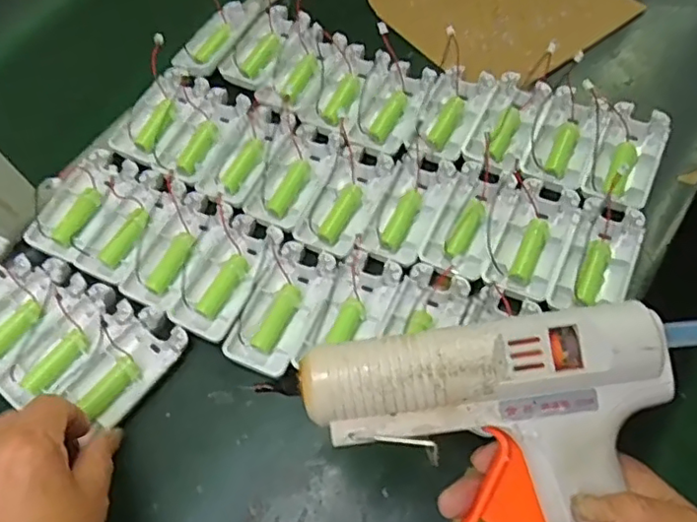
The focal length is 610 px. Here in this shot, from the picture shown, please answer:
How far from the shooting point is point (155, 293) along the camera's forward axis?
1.393 feet

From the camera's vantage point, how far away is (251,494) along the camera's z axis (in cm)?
37.0

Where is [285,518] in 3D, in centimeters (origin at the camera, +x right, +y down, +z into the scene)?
(-3.7, 15.3, 36.1)

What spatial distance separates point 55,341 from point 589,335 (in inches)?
13.33

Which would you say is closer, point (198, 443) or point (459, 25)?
point (198, 443)

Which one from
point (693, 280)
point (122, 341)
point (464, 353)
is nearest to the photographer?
point (464, 353)

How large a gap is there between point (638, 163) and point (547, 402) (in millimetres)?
237

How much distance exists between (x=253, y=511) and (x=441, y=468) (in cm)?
11.6

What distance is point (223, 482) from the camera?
14.75 inches

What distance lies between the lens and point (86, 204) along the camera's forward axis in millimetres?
464

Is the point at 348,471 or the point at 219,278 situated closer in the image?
the point at 348,471

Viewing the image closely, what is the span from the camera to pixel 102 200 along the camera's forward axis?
1.527 feet

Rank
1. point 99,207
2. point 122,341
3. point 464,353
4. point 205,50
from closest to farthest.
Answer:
point 464,353
point 122,341
point 99,207
point 205,50

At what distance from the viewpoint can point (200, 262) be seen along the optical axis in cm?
43.1

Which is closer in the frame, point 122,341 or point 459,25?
point 122,341

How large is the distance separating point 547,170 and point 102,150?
0.345 metres

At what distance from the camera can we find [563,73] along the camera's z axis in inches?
18.25

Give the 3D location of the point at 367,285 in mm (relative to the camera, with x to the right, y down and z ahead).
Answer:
(13, 17, 420)

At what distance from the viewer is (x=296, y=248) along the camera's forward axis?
0.431 meters

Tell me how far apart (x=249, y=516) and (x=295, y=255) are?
0.561 feet

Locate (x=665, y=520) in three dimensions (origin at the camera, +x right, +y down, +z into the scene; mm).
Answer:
(137, 112, 261)

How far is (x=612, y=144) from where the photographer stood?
0.446 metres

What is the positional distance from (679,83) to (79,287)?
495mm
